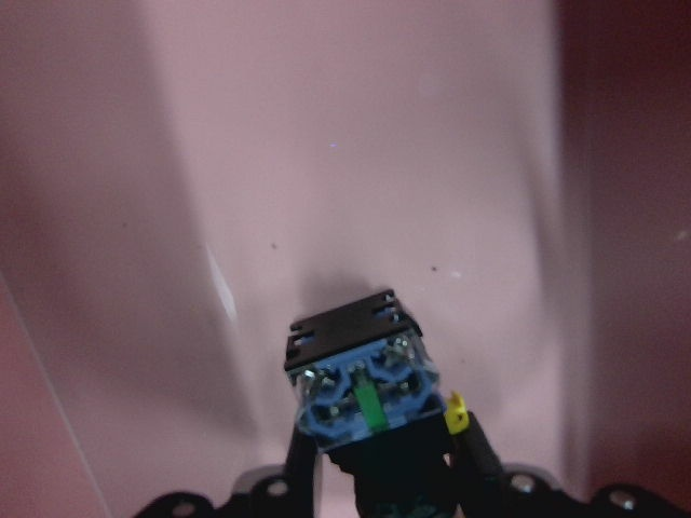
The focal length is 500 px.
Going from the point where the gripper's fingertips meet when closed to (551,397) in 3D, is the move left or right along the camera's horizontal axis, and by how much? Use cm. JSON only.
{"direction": "right", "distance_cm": 5.5}

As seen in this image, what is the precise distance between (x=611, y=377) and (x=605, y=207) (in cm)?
5.9

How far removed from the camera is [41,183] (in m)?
0.13

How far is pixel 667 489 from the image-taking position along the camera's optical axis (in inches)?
7.22

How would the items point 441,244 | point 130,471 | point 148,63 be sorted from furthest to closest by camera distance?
point 130,471
point 441,244
point 148,63

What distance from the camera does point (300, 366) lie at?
0.12 m

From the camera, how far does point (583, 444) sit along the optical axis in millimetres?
174

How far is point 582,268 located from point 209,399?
0.12 m

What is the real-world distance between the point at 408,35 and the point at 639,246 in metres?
0.09

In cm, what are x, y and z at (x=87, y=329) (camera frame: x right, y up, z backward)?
(-7.5, -2.0, -14.5)

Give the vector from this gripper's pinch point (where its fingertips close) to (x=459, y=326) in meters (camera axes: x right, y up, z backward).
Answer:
(0.022, 0.038, 0.007)

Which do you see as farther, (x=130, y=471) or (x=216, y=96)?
(x=130, y=471)

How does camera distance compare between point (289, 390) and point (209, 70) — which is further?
point (289, 390)

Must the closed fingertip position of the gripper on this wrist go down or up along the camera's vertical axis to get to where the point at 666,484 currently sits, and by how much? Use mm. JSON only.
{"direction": "down", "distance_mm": 24}

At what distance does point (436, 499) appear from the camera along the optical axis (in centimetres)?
12.8

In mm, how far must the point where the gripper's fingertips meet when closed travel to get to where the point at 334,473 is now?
24

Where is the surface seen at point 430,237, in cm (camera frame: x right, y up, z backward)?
(2.4, 0.6, -14.3)

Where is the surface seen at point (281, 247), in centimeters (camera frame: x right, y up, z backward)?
(-1.8, 0.4, -14.1)

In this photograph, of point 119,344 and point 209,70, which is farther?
point 119,344

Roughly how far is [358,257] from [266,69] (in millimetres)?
55

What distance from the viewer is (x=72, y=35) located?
0.12m

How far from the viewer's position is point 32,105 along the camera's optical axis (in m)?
0.12

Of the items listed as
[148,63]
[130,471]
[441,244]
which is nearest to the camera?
[148,63]

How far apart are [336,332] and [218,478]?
7.5 centimetres

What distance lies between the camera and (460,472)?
0.13 metres

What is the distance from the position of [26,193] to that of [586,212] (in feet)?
0.50

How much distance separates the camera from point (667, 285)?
6.03 inches
